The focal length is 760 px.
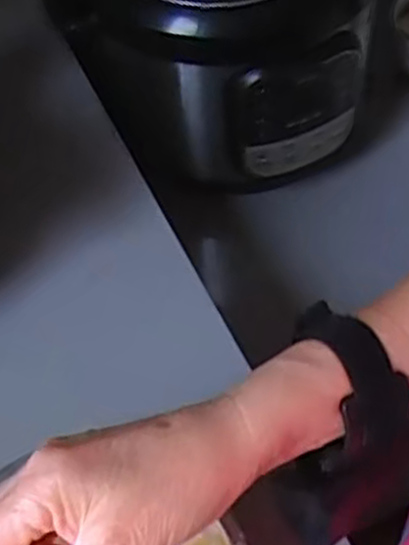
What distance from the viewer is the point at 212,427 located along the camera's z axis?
299 mm

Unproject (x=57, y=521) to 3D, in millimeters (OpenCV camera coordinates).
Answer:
(-53, 91, 283)

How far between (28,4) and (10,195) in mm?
225

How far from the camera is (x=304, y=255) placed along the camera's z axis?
30.16 inches

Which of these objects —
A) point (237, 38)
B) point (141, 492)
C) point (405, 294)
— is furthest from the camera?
point (237, 38)

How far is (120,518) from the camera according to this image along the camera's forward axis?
28.1 cm

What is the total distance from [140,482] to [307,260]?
50.8 centimetres

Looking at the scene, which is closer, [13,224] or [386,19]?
[13,224]

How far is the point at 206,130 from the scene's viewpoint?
0.678 meters

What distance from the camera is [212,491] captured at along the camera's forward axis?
29.1cm

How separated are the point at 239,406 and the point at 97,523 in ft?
0.231

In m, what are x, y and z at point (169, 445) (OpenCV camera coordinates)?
(-0.013, 0.066, 0.291)

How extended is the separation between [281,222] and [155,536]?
50.5 centimetres

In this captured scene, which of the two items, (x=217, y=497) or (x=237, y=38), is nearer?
(x=217, y=497)

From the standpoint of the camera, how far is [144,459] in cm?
28.8

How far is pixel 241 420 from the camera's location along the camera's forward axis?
304 millimetres

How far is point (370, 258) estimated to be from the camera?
76.1 cm

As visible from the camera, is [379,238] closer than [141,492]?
No

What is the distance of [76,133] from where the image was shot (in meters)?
0.638

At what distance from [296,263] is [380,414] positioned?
438mm

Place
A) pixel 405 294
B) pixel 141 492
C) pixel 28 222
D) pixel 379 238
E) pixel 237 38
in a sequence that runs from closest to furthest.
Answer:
pixel 141 492, pixel 405 294, pixel 237 38, pixel 28 222, pixel 379 238

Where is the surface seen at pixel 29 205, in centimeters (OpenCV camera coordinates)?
(-15.6, -6.1, 68.5)

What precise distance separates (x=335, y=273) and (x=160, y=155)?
0.707 ft
